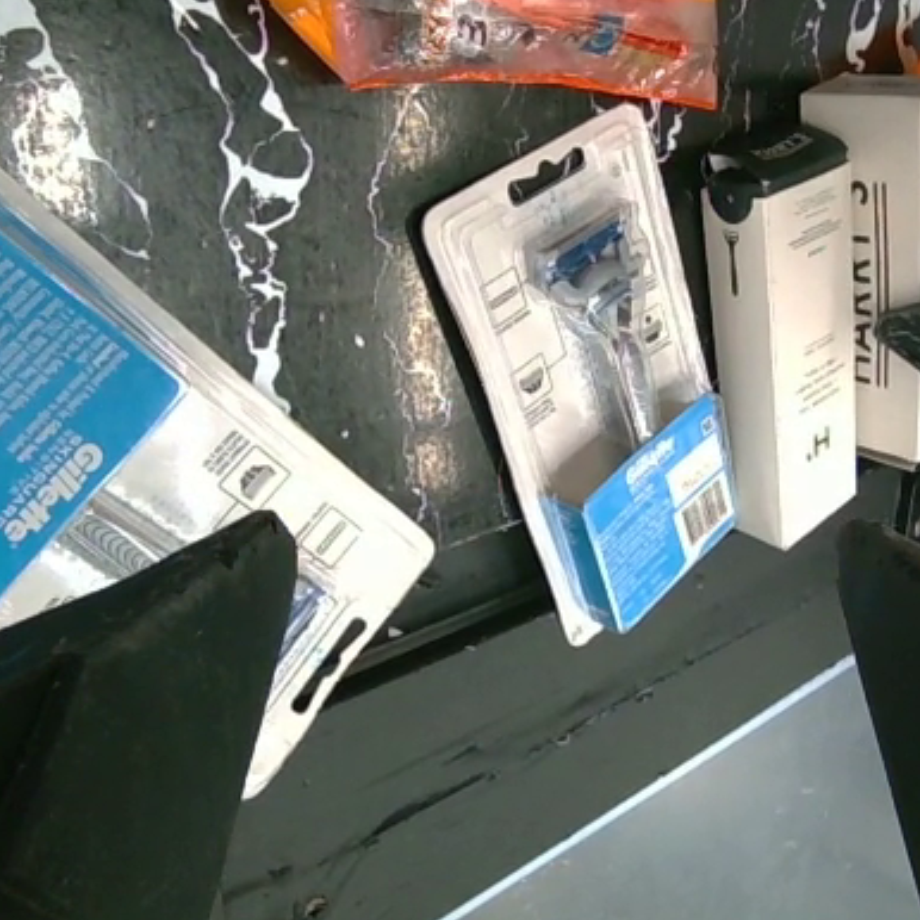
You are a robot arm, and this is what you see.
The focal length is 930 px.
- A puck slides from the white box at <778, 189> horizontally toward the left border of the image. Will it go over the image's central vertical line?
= yes
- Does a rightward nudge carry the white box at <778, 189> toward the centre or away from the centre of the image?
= away from the centre
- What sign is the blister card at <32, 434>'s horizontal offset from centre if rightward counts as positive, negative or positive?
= negative
